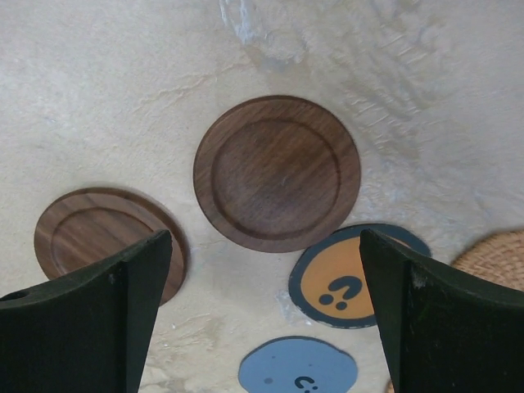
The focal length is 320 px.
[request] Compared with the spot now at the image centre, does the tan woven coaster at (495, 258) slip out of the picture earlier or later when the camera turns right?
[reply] later
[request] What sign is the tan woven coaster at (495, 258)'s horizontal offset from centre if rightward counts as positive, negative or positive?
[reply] positive
